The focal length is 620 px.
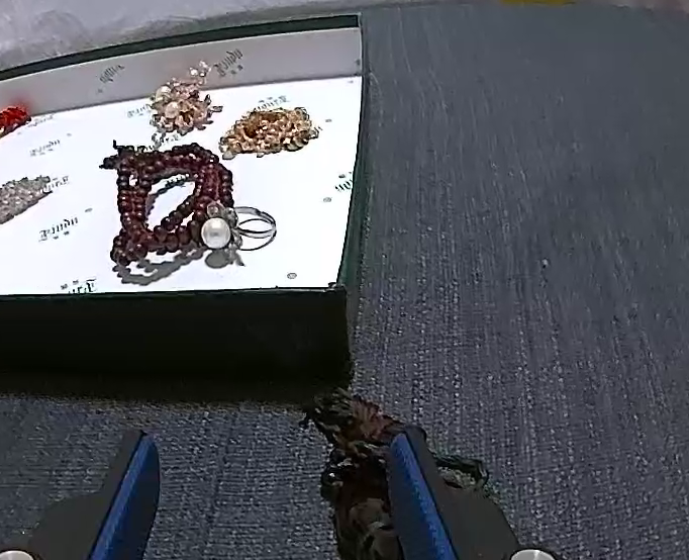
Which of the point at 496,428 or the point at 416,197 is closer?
the point at 496,428

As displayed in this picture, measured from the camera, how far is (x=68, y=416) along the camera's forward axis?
173mm

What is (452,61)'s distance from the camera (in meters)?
0.351

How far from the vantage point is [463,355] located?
0.181m

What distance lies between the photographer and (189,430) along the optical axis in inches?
6.61

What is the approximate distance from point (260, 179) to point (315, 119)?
0.053 meters

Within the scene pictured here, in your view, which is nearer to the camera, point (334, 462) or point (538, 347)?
point (334, 462)

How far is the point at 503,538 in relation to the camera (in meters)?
0.086

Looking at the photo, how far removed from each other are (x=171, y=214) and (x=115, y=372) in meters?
0.068

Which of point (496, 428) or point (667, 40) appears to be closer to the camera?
point (496, 428)

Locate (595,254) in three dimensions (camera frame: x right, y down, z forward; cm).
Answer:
(9.0, -0.9, 20.9)

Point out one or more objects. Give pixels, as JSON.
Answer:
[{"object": "dark bead strand", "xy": [361, 490]}]

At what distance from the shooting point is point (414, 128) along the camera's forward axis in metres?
0.286

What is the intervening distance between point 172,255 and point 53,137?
15.3 centimetres

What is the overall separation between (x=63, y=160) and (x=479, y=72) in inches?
9.18

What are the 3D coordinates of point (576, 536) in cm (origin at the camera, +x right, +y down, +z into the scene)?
(5.8, 6.1, 13.4)

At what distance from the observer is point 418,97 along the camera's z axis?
1.024 feet

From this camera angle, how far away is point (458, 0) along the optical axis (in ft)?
1.635
